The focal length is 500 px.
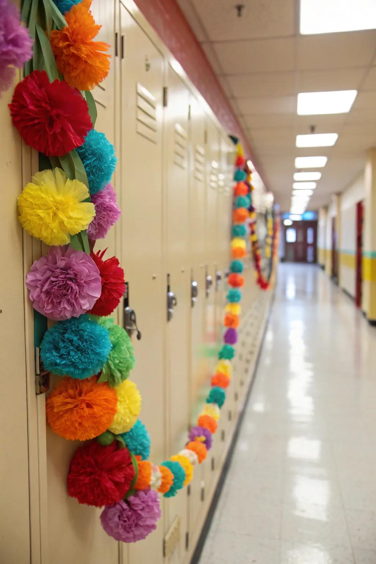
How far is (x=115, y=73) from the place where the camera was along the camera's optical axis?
1.46 meters

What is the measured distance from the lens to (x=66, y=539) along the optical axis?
3.93ft

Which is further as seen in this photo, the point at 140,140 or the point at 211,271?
the point at 211,271

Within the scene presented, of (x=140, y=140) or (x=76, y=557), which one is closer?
(x=76, y=557)

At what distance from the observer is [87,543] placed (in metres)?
1.32

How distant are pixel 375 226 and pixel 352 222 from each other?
404 centimetres

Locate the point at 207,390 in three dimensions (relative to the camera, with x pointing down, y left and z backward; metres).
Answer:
(0.64, -0.12, -2.94)

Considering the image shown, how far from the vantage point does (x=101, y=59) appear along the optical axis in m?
1.06

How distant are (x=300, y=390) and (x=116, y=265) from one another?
4409 mm

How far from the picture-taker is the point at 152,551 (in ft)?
6.12

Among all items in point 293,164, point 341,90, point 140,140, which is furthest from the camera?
point 293,164

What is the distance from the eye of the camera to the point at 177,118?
2166mm

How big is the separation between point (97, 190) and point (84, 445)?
648 mm

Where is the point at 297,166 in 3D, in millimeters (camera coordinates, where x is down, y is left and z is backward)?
(-2401, -2279, -10328)

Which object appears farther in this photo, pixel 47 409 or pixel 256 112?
pixel 256 112

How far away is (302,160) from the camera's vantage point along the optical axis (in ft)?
31.5

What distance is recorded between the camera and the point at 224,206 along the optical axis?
11.9 ft

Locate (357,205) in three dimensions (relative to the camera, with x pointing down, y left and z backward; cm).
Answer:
(-178, -396, -1159)

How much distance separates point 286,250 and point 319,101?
27.0 m

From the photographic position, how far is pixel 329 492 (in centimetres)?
312

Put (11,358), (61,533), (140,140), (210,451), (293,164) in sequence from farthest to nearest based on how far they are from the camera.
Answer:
(293,164)
(210,451)
(140,140)
(61,533)
(11,358)

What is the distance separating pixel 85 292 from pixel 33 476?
0.40 m

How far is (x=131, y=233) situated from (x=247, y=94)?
4192 mm
